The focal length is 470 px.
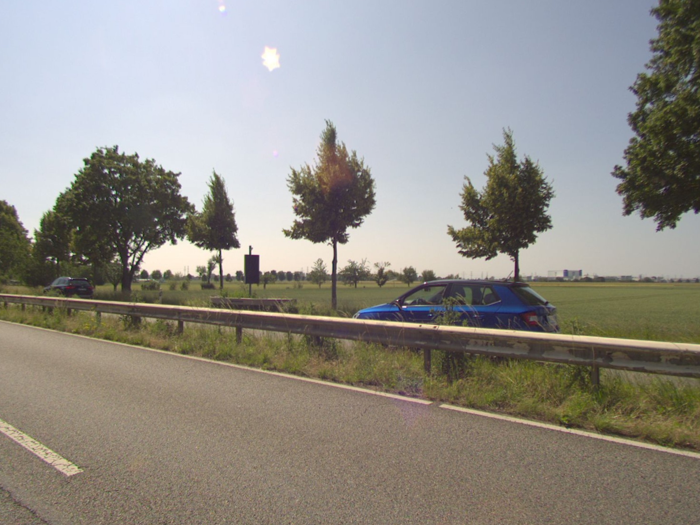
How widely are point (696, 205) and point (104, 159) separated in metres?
36.7

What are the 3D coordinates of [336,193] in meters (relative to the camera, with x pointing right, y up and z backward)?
(-0.79, 3.63, -25.52)

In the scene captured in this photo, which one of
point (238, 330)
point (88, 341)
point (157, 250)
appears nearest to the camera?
point (238, 330)

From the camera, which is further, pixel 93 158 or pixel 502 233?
pixel 93 158

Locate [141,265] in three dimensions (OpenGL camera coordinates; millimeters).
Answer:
(-17874, -248, -39186)

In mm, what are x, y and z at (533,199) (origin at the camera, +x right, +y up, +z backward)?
(7907, 2654, -21202)

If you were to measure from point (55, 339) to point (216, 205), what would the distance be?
23653 millimetres

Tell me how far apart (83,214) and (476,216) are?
90.1 ft

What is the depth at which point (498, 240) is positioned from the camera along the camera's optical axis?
2083 centimetres

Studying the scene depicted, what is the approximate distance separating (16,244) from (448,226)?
208ft

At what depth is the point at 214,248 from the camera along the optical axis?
33.0 meters

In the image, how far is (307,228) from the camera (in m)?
25.4

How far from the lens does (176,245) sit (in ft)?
135

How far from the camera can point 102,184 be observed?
1338 inches

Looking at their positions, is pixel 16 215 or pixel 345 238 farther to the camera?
pixel 16 215

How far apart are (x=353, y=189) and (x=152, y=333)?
16783 mm

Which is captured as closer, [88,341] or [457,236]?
[88,341]

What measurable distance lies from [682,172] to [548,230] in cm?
615

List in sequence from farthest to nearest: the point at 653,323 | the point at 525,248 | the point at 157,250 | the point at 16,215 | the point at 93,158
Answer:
the point at 16,215 → the point at 157,250 → the point at 93,158 → the point at 525,248 → the point at 653,323

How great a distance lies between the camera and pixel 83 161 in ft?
114

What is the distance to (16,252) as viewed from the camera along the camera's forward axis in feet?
196

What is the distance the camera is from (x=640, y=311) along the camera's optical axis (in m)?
6.93

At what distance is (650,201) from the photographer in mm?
16000
